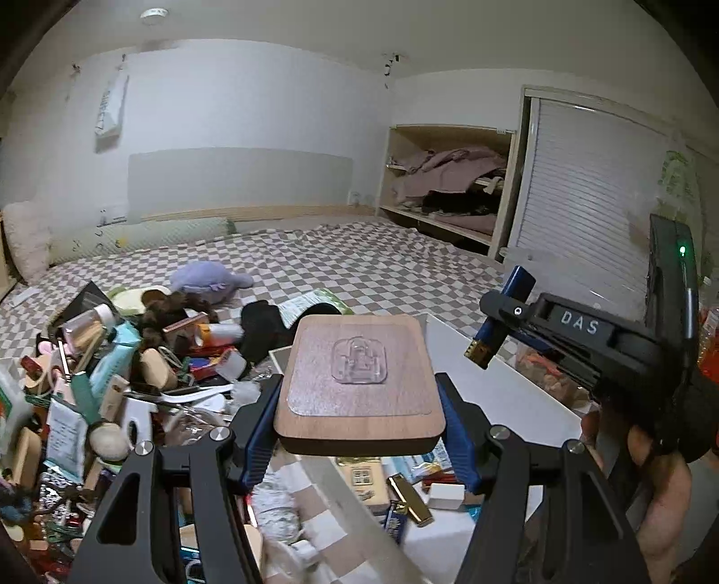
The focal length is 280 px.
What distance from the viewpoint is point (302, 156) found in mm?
1222

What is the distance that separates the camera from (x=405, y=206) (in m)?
1.497

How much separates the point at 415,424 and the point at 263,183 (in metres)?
1.351

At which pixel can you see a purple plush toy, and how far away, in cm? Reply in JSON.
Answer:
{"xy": [207, 279], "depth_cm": 55.4}

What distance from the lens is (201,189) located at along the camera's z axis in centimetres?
102.2

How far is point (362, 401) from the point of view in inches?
3.91

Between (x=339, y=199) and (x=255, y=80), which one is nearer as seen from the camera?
(x=255, y=80)

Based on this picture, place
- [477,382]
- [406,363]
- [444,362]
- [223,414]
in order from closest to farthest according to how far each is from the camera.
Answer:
[406,363] < [223,414] < [477,382] < [444,362]

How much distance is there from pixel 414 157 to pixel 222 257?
3.800 ft

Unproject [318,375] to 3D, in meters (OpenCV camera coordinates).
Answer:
(-0.015, 0.027, 0.108)

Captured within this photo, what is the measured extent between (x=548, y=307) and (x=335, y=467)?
18.7cm

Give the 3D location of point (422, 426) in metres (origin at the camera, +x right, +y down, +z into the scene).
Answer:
(0.024, 0.043, 0.092)

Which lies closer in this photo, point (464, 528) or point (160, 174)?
point (464, 528)

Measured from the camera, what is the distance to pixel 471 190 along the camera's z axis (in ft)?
3.661

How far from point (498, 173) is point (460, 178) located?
185 mm

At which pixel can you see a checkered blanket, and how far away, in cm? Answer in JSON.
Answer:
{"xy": [382, 270], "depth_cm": 91.7}

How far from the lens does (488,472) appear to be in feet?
0.205

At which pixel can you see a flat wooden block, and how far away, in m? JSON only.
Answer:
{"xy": [360, 382], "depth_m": 0.106}

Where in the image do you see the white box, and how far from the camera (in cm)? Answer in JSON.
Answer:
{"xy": [454, 335], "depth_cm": 39.5}

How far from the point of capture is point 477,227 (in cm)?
121.9

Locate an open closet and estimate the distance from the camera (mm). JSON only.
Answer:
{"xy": [450, 180], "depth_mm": 1166}

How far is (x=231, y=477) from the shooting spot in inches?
2.44
